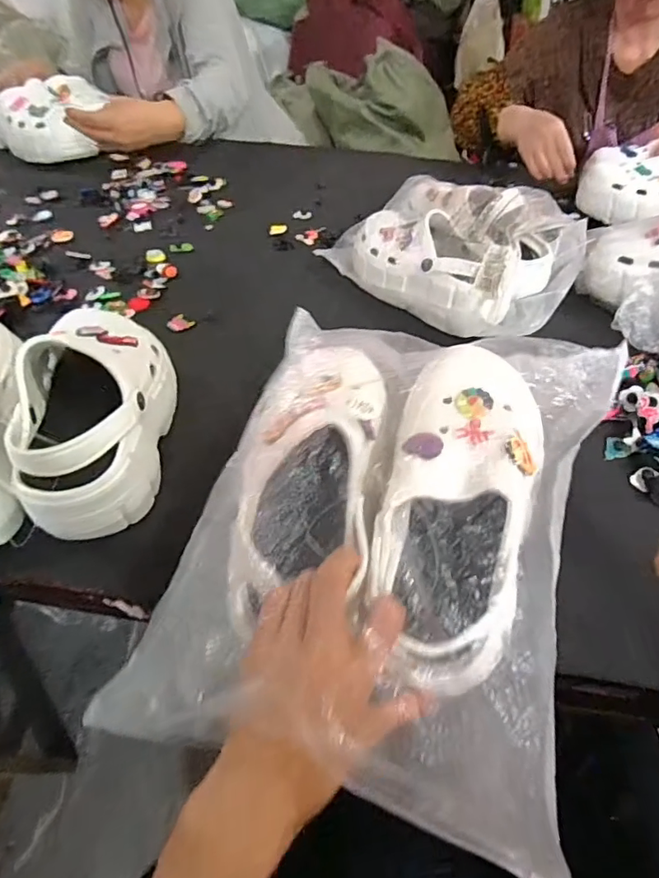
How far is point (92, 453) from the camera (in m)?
0.417
